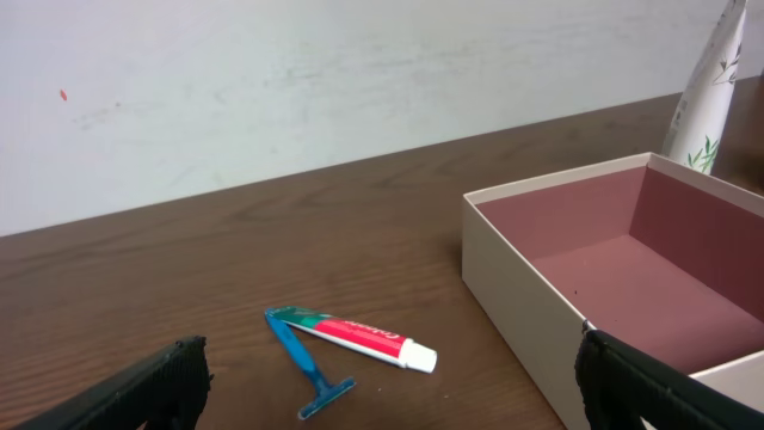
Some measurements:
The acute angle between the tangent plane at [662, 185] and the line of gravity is 1°.
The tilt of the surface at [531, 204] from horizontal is 89°.
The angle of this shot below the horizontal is 31°.
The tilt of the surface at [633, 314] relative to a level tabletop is 0°.
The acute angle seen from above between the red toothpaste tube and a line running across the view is 27°.
